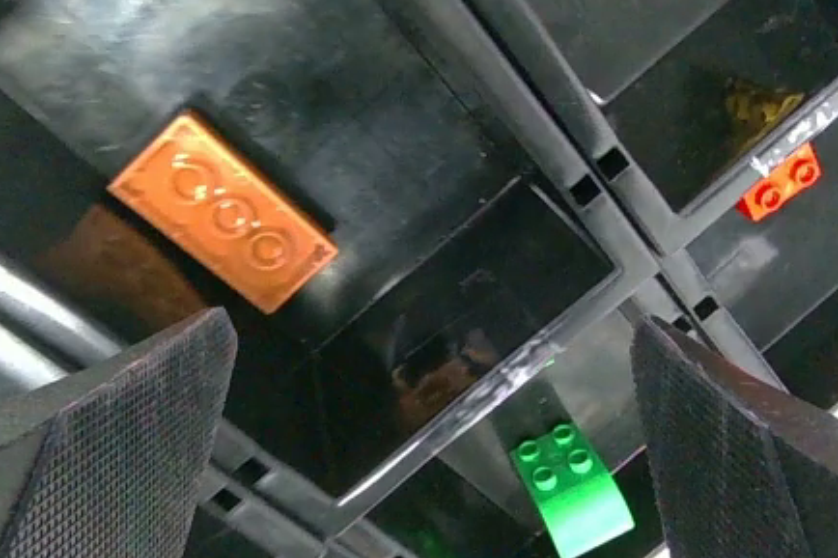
Query: Report the point-to-point distance between the orange brick at (221, 213) and the green brick at (572, 489). Report lengths in centimeters. Roughly is fine.
Result: Roughly 17 centimeters.
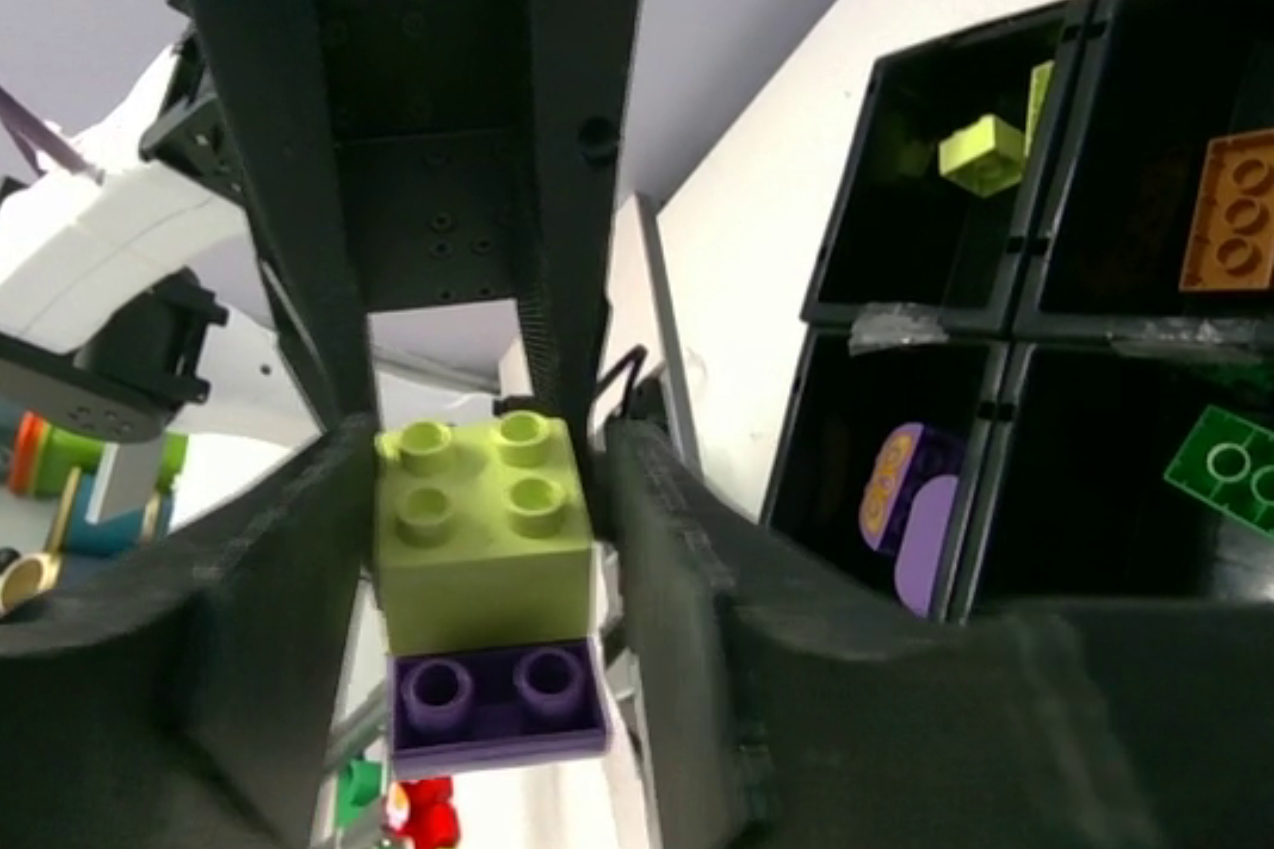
Query: Report the point-to-point distance between the purple brick at (499, 699) and the lime brick at (483, 513). Report lengths in centimeters. Roughly is fine.
Result: Roughly 3 centimeters.
